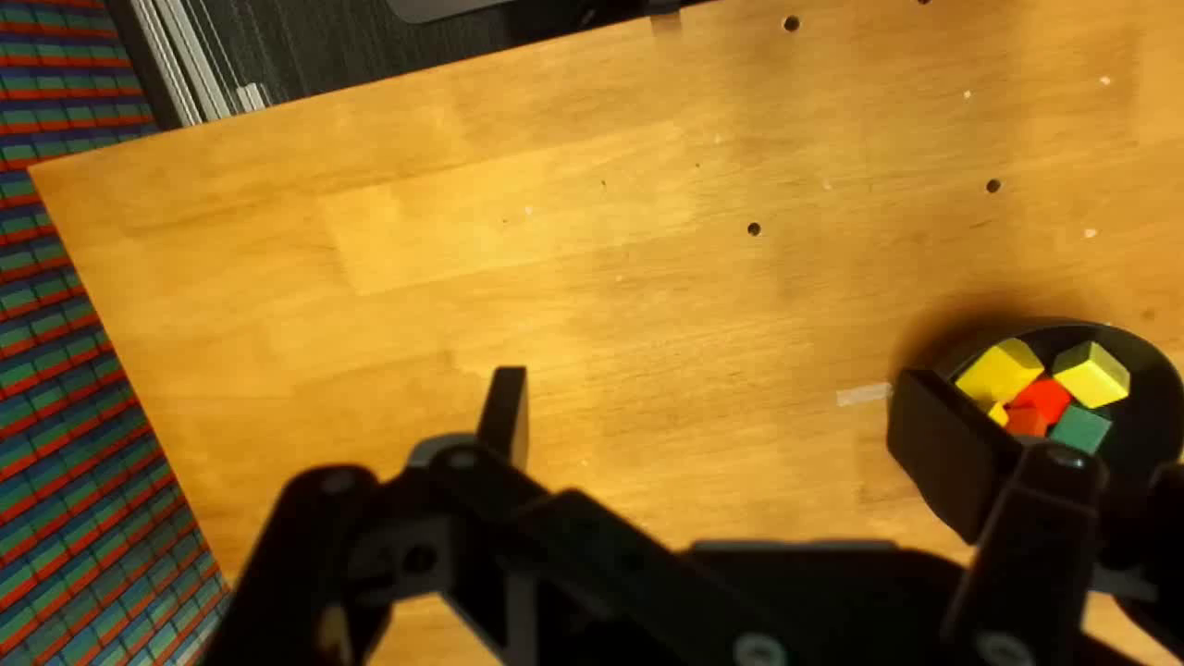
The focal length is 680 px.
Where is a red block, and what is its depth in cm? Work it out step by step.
Pixel: (1046, 396)
Edge pixels: (1025, 388), (1062, 413)
Size in the image = √((1062 − 1025)² + (413 − 388)²) = 45 px
Real size ≈ 3.1 cm
Depth = focal length × real size / size in the image = 680 × 3.1 / 45 = 46.8 cm
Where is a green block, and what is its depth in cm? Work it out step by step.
Pixel: (1079, 431)
Edge pixels: (1060, 420), (1102, 438)
Size in the image = √((1102 − 1060)² + (438 − 420)²) = 46 px
Real size ≈ 3.2 cm
Depth = focal length × real size / size in the image = 680 × 3.2 / 46 = 47.3 cm
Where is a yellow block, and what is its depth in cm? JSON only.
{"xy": [1091, 373], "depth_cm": 45.6}
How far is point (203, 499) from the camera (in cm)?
61.1
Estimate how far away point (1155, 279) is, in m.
0.468
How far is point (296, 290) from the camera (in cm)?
53.1
